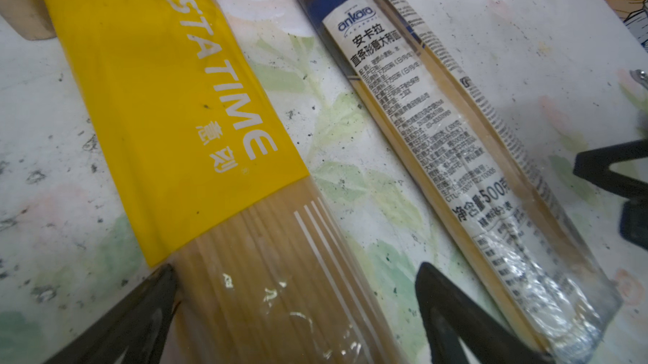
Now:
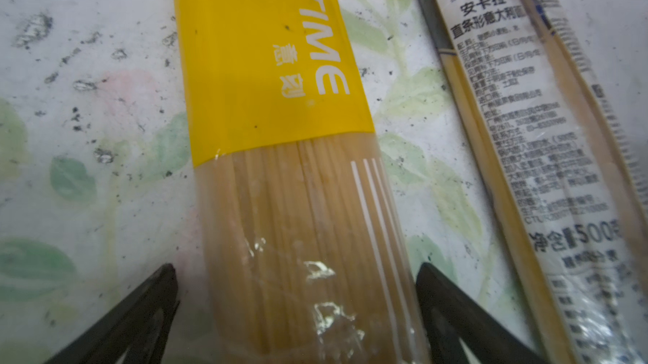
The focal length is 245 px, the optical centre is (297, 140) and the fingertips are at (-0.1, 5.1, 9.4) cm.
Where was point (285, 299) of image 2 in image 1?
out of view
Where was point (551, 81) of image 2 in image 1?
[432, 84]
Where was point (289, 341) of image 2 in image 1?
out of view
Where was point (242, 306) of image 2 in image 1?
out of view
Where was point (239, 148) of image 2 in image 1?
[188, 238]
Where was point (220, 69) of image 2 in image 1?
[151, 168]
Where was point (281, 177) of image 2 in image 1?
[234, 251]
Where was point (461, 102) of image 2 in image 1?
[375, 116]
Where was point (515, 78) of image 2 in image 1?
[407, 89]
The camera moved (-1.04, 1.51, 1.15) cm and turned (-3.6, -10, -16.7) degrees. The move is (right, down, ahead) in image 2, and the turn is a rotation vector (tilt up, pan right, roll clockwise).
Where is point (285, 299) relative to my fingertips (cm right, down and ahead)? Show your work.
Same point in image 1: out of view, so can't triangulate
Estimated depth ≈ 7.8 cm
Right of the camera ≈ -0.4 cm
Down from the camera ≈ 4.7 cm
From the fingertips = (right, down, depth) - fingertips = (-0.4, 4.7, 7.8) - (-0.1, 5.1, 9.4) = (-0.3, -0.4, -1.6) cm
Between the fingers? maybe
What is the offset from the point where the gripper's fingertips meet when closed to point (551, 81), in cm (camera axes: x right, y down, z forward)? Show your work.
Same point in image 1: (432, 84)
Lens distortion: small
Without the rotation = (432, 84) rotated by (3.6, 10, 16.7) degrees = (511, 114)
Disparity in x = 511 - 551 = -40 px
Pixels from centre = 511 - 297 = 214 px
Depth = (focal length · move right - pixels from centre · move ahead) / disparity = (245 · (-1.04) - 214 · 1.15) / (-40) = (-254.8 - 246.1) / (-40) = -500.9 / (-40) = 12.5 cm
Right of the camera ≈ 13.1 cm
Down from the camera ≈ -2.8 cm
From the fingertips = (right, down, depth) - fingertips = (13.1, -2.8, 12.5) - (-0.1, 5.1, 9.4) = (13.2, -7.9, 3.1) cm
Between the fingers? no
